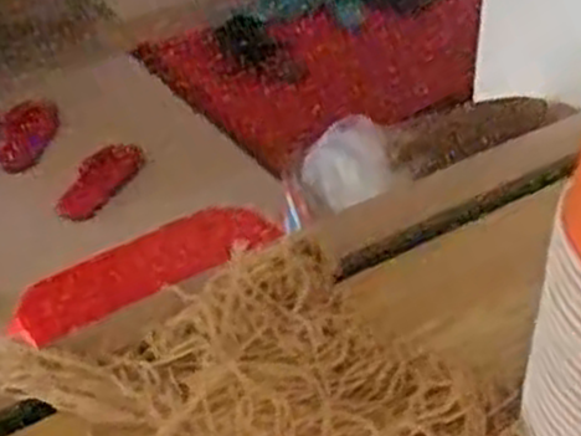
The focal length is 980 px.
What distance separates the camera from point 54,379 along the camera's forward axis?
0.646 m

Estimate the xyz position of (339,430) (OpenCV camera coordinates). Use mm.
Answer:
(29, 127, 581)

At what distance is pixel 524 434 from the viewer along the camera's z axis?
0.576 m

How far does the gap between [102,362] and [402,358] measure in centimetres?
19.8

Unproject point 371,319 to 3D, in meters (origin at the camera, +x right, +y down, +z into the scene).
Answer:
(0.055, 0.069, 0.659)

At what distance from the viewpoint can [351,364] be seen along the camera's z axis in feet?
2.026

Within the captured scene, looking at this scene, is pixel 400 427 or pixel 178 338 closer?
pixel 400 427

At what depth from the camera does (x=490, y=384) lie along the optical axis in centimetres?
61.1

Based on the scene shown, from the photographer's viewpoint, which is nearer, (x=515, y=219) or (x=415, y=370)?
(x=415, y=370)

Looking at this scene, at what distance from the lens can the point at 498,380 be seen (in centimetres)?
61.4

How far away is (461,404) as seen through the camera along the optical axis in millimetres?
597

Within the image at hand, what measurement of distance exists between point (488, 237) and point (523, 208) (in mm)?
39

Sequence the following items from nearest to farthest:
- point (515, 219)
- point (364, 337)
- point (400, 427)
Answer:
point (400, 427)
point (364, 337)
point (515, 219)

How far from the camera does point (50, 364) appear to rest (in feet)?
2.160

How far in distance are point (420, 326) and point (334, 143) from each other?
0.588 metres

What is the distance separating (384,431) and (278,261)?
6.21 inches

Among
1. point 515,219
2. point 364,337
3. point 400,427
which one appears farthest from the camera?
point 515,219

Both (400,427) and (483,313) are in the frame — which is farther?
(483,313)

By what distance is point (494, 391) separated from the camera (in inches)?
23.89

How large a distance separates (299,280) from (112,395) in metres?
0.147

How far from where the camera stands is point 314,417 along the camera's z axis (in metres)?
0.588

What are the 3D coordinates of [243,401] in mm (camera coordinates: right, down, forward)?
(-29, 113, 602)

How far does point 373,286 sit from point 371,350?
78mm
